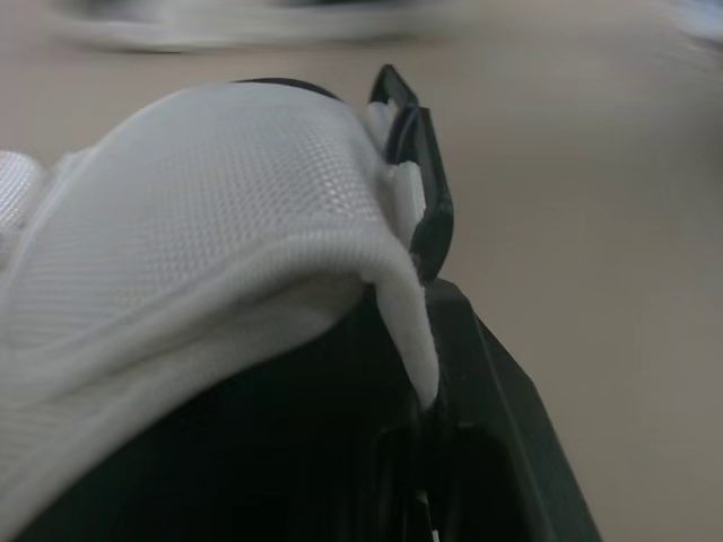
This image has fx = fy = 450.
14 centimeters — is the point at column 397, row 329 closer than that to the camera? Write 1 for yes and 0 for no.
1
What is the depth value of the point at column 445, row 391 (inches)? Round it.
Maybe 2 inches.
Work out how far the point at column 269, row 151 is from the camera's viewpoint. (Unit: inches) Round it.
It's about 3 inches away.
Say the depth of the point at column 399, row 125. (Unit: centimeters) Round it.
Roughly 8 centimeters from the viewpoint.
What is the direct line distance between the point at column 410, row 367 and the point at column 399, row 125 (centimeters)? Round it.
It's about 5 centimeters.
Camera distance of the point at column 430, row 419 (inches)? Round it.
That's 2 inches.
